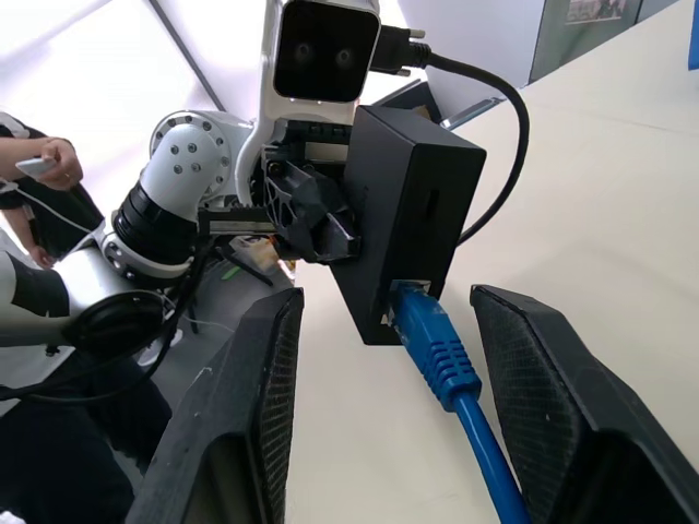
> Report the depth value at pixel column 310, row 260. (in cm) Return JSON.
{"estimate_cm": 16.1}
> Can you tell how far pixel column 73, row 264 is from the camera? (in cm) Return JSON.
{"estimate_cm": 31.3}
> What's the distance from my viewpoint to pixel column 495, row 359? (in cm) Return JSON.
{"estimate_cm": 9.2}
